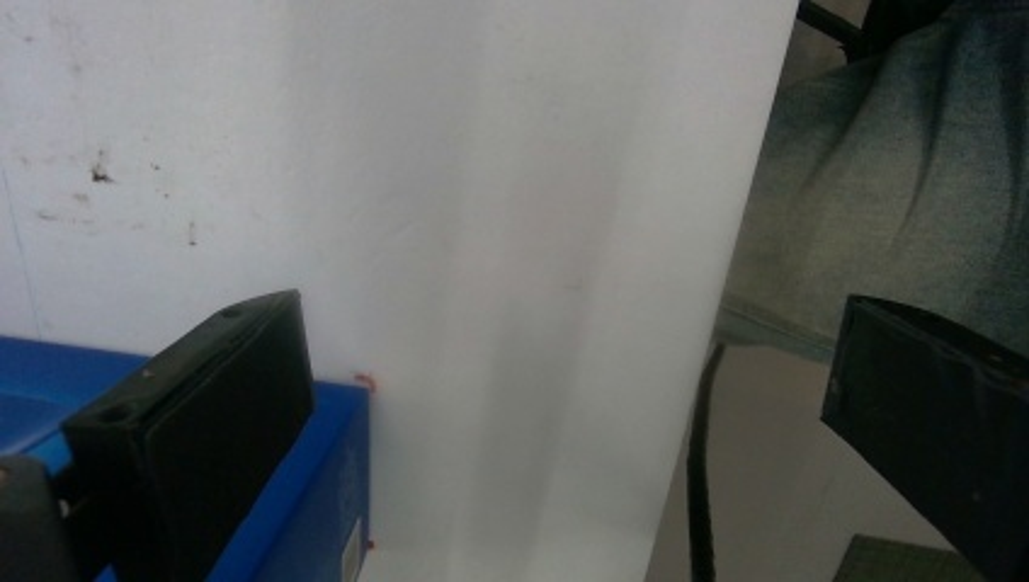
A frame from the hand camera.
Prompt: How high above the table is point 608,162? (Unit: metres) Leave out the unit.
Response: 0.000

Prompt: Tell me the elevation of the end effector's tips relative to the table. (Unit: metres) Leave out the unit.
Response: 0.099

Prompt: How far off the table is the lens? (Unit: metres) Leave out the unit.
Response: 0.205

